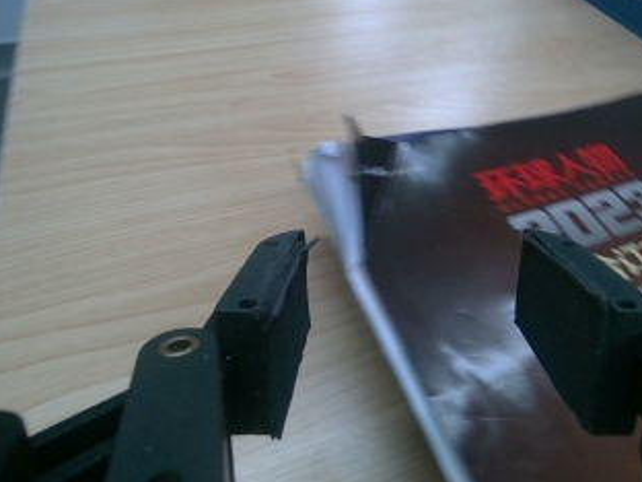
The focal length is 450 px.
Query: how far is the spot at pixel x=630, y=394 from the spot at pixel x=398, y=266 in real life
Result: 4.1 in
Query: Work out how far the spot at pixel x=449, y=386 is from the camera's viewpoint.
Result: 5.3 in
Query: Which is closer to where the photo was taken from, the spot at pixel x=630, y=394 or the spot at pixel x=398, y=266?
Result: the spot at pixel x=630, y=394
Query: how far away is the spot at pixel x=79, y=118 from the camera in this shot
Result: 11.1 in
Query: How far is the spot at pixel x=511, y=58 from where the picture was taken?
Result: 13.2 in
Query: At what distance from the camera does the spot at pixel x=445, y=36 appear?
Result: 14.0 in
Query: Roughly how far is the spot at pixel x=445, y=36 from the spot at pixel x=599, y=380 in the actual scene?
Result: 14.0 in
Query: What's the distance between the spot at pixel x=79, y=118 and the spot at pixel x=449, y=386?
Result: 10.4 in
